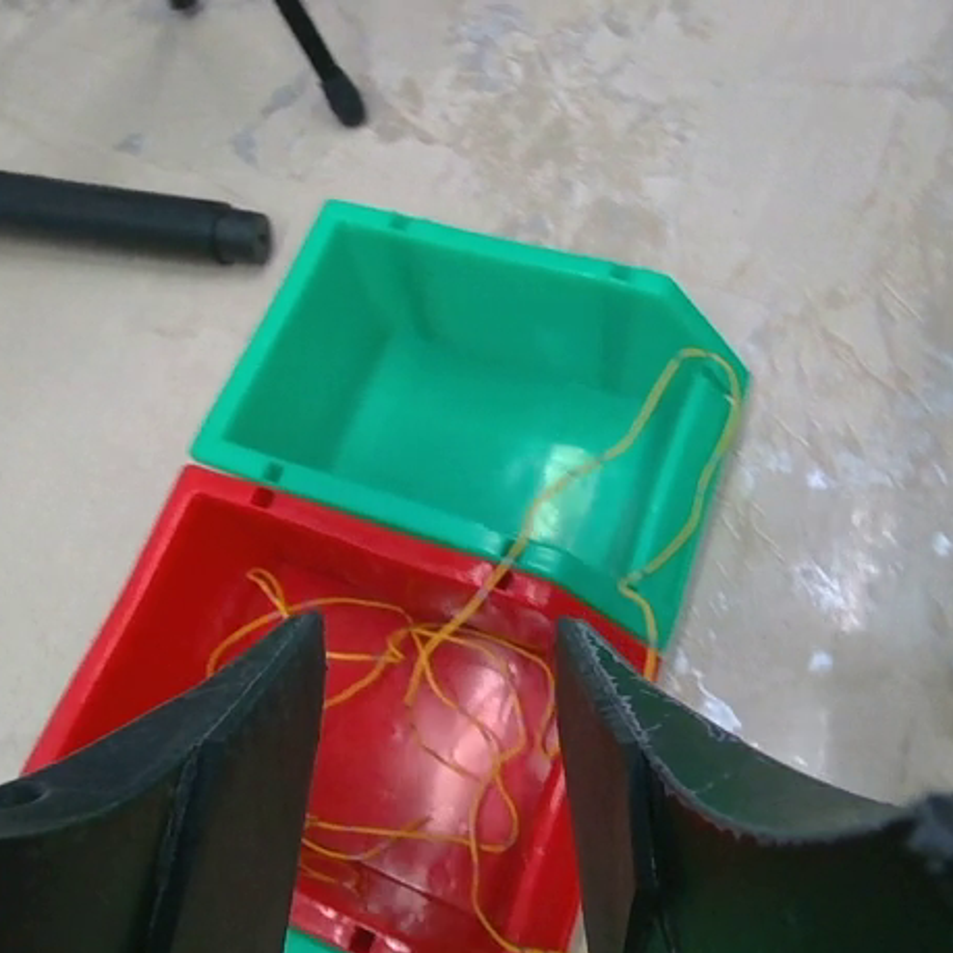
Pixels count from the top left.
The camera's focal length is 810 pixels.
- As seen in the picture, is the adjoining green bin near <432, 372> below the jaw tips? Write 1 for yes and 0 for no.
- 0
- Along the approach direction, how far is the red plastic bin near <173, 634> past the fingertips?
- Approximately 80 mm
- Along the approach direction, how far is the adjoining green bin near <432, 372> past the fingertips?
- Approximately 214 mm
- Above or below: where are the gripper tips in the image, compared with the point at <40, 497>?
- Below
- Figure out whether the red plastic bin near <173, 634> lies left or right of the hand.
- Left
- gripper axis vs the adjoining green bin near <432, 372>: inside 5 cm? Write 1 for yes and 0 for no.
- 0
